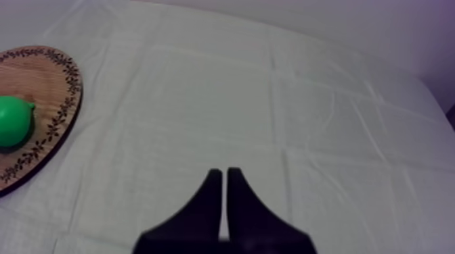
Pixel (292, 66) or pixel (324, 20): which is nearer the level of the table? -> Pixel (292, 66)
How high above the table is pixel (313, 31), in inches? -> About 0.7 inches
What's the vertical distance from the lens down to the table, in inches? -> About 10.5 inches
